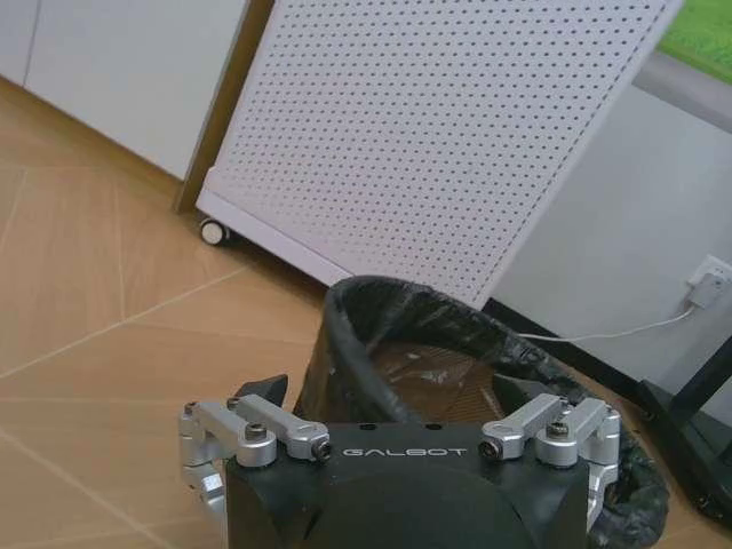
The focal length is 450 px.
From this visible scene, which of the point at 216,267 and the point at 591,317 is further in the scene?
the point at 591,317

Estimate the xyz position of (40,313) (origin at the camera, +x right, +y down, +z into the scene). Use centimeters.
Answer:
(-38.3, 3.8, 52.1)

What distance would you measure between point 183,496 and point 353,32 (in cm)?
67.6

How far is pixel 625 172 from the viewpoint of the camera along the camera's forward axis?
1.129 m

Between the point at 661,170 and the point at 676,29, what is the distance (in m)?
0.316

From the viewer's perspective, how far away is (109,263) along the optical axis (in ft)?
2.193

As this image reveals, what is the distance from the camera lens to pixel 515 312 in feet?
4.213

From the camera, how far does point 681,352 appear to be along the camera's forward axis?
120.0 centimetres

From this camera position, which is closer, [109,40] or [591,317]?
[109,40]

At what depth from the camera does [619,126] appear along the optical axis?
43.58 inches

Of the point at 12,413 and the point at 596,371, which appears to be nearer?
the point at 12,413

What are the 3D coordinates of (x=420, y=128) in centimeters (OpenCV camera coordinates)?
(8.2, -24.4, 71.7)

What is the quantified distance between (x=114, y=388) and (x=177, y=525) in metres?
0.171

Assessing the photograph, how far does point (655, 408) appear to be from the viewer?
3.535 ft

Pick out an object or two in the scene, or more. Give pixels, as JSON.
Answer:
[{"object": "bin", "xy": [459, 399]}]

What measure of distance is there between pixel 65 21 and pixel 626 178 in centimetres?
128.6

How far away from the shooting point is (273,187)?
804 mm

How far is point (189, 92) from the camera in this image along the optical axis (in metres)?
0.828
